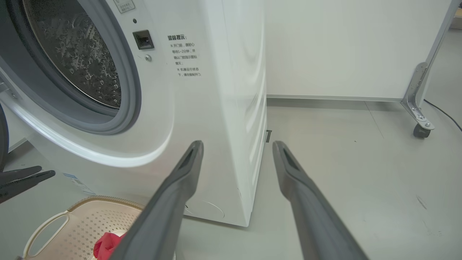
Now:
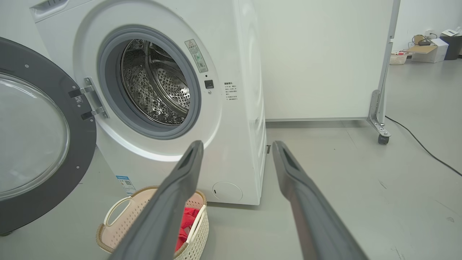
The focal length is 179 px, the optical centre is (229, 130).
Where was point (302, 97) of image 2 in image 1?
[319, 67]
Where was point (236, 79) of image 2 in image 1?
[193, 27]
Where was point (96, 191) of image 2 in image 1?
[54, 182]
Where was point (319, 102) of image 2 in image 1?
[342, 75]
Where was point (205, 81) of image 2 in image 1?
[136, 34]
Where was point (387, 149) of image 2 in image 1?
[425, 146]
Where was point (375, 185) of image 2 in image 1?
[410, 202]
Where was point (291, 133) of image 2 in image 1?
[299, 114]
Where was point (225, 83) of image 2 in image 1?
[170, 39]
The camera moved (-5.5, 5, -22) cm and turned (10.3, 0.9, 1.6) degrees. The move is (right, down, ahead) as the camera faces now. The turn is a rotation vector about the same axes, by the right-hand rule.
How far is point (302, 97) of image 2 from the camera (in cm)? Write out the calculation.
In image 1: (319, 67)
Lens distortion: small
With the camera's turn undone = (319, 67) rotated by (-10.3, -0.9, -1.6) degrees = (310, 99)
Shift in x = 310 - 302 = 8 px, too small to triangulate
Depth by eye ≈ 97.2 cm
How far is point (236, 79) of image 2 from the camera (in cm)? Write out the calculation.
In image 1: (193, 27)
Lens distortion: small
With the camera's turn undone = (193, 27) rotated by (-10.3, -0.9, -1.6) degrees = (191, 67)
Shift in x = 191 - 236 = -45 px
Pixels from centre = 191 - 229 = -38 px
Depth = (focal length × move right - pixels from centre × move ahead) / shift = (179 × (-5.5) - (-38) × (-22)) / (-45) = (-984.5 - 836) / (-45) = -1820.5 / (-45) = 40.5 cm
